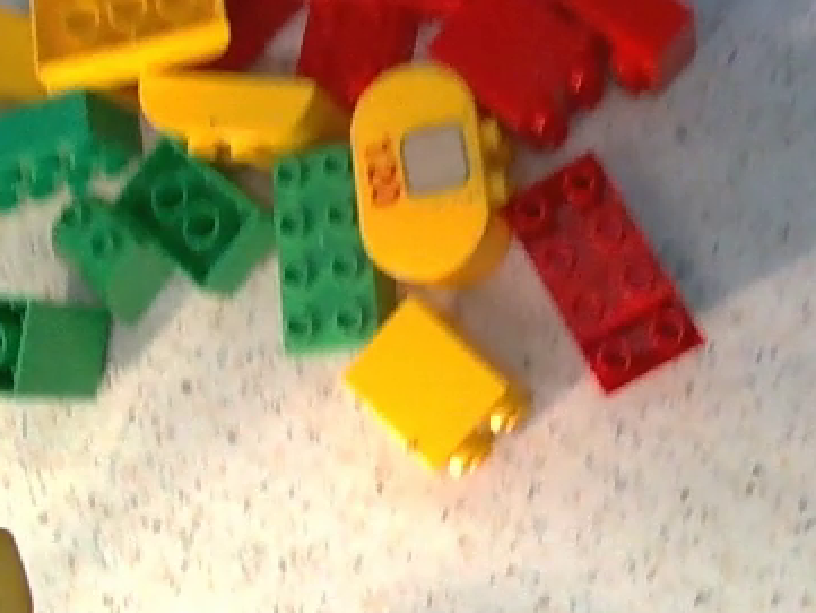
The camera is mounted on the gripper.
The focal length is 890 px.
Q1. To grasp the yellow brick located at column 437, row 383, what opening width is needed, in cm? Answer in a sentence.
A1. Side to side, the width of the yellow brick located at column 437, row 383 is about 4.4 cm.

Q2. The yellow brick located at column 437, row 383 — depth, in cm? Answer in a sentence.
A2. The range from the camera to the yellow brick located at column 437, row 383 is 24.3 cm.

